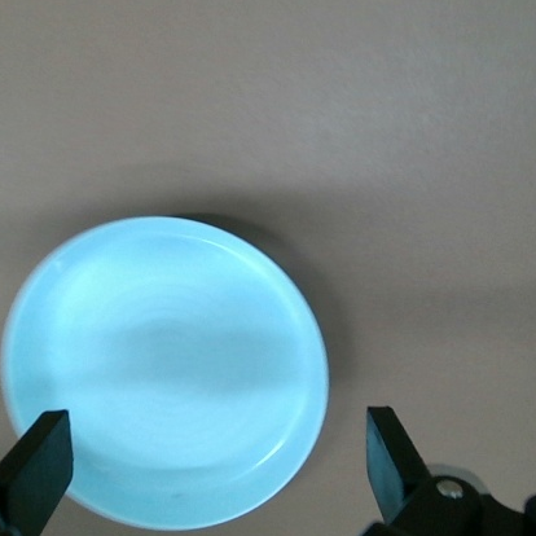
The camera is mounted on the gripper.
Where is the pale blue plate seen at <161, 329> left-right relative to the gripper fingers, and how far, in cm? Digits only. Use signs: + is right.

-4.2

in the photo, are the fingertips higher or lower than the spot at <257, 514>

Higher

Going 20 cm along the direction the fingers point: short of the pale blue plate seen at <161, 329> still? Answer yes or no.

No

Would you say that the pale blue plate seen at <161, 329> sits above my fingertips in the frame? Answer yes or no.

Yes

